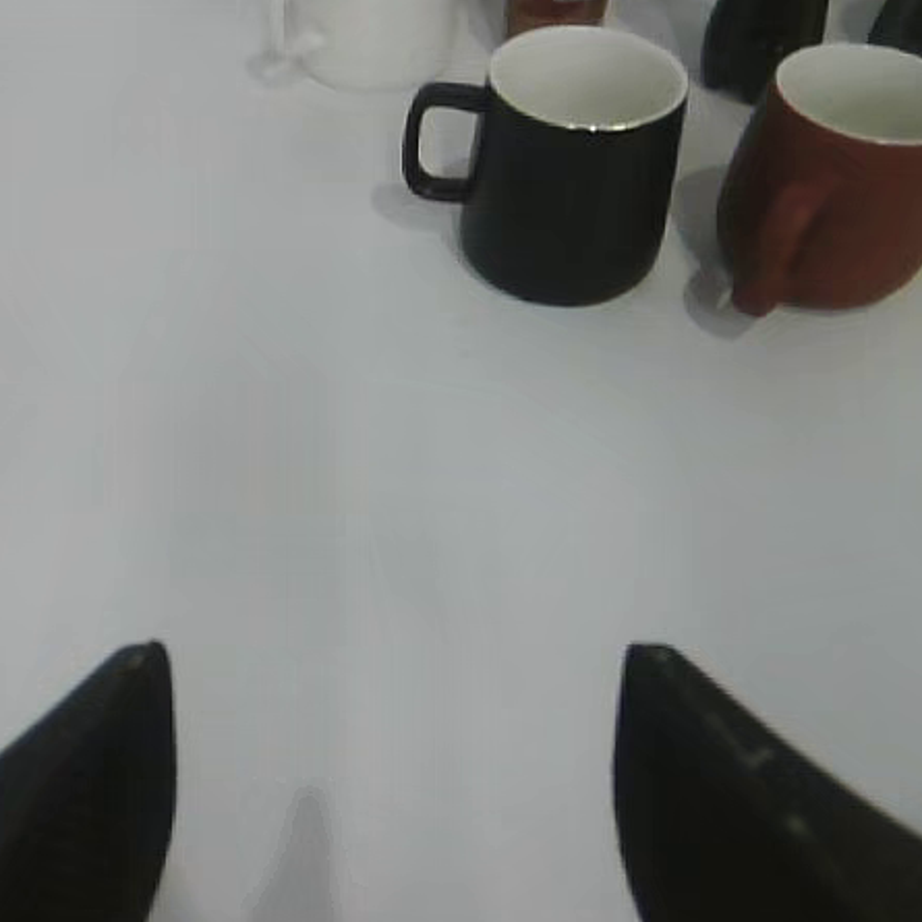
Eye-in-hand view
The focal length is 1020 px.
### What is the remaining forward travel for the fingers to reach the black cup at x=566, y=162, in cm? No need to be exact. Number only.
31

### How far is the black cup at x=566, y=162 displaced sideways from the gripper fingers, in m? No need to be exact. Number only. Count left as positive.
-0.07

